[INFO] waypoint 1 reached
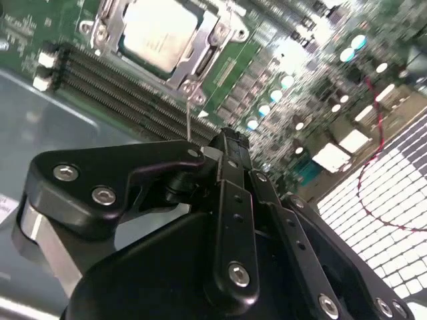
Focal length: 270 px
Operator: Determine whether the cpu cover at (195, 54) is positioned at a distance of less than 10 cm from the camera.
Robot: no
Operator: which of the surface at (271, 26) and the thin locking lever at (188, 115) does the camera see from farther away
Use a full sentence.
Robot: Between the surface at (271, 26) and the thin locking lever at (188, 115), the one lying at greater depth is the thin locking lever at (188, 115).
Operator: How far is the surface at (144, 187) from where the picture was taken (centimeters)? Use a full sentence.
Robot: From the look of it, the surface at (144, 187) is 9.4 cm from the camera.
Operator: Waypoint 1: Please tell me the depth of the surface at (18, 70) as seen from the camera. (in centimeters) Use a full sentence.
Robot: The surface at (18, 70) has a depth from the camera of 20.7 cm.
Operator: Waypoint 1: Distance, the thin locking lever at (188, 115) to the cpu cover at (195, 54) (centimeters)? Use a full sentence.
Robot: A straight line from the thin locking lever at (188, 115) to the cpu cover at (195, 54) would be 4.9 cm long.
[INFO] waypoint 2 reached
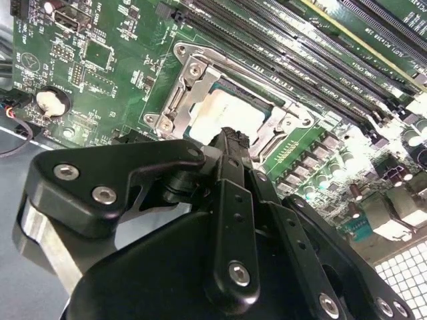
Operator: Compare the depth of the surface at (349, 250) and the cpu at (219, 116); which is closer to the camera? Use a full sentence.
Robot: Looking at the surface at (349, 250) and the cpu at (219, 116), what sits nearer the lens is the surface at (349, 250).
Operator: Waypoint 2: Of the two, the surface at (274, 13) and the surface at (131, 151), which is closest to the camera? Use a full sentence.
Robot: Of the surface at (274, 13) and the surface at (131, 151), the shallower in depth is the surface at (131, 151).
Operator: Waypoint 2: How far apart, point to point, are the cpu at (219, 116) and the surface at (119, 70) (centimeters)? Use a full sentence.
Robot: The cpu at (219, 116) and the surface at (119, 70) are 7.1 cm apart.
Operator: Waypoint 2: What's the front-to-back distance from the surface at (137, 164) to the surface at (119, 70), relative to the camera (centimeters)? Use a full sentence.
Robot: Behind the surface at (137, 164), at a greater camera distance, sits the surface at (119, 70), by 8.4 cm.
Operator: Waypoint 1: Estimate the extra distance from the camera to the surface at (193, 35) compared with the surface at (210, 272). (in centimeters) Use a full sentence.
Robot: The front-to-back separation from the surface at (210, 272) back to the surface at (193, 35) is 11.3 cm.
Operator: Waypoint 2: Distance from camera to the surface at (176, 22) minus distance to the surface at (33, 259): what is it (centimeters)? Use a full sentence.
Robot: With the surface at (33, 259) set to zero depth, the surface at (176, 22) sits at 7.1 cm.
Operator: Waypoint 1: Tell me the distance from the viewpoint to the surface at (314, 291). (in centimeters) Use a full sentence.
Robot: The estimated depth of the surface at (314, 291) from the camera is 6.7 cm.
